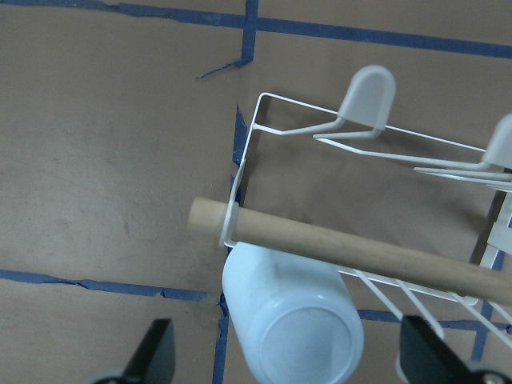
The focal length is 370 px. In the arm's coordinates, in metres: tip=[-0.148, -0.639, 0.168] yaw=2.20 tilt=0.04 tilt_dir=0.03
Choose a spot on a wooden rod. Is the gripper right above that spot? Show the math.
Wooden rod: at (433, 271)
Spot straight below the gripper: (284, 320)
Offset right in the picture: about 0.059 m
Offset up in the picture: about 0.027 m
Picture right, in the arm's axes = (cos(yaw), sin(yaw)) = (cos(2.20), sin(2.20)) = (-0.589, 0.808)
Picture up, in the arm's axes = (-sin(yaw), cos(yaw)) = (-0.808, -0.589)
Move = offset right * picture right + offset up * picture up = 0.059 * (-0.589, 0.808) + 0.027 * (-0.808, -0.589) = (-0.057, 0.032) m
Goal = tip + move = (-0.148, -0.639) + (-0.057, 0.032) = (-0.205, -0.607) m
Length of the move = sqrt((-0.057)^2 + 0.032^2) = 0.065 m
Lined up (within 0.02 m)? 0.065 >= 0.02, so no
